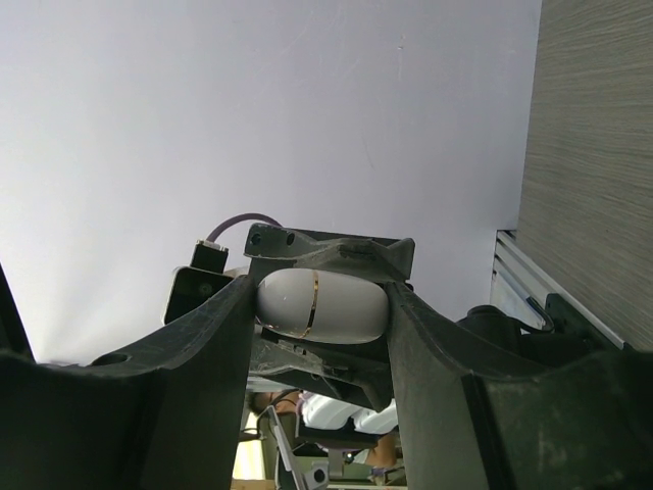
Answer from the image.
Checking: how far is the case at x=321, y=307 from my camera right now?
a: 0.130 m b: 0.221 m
a
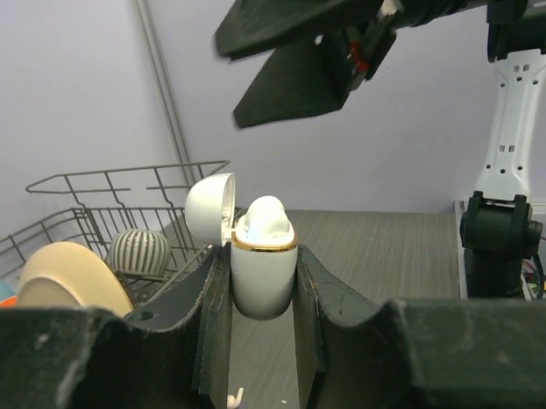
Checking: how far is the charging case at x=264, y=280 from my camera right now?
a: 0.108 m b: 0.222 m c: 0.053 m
a
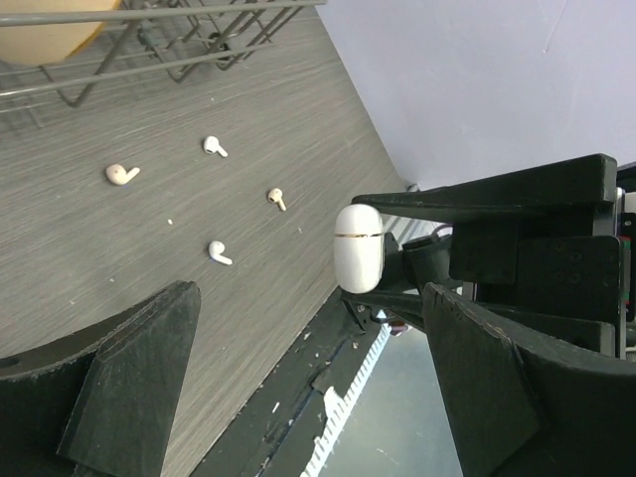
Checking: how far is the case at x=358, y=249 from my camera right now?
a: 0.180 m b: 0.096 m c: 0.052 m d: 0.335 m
a
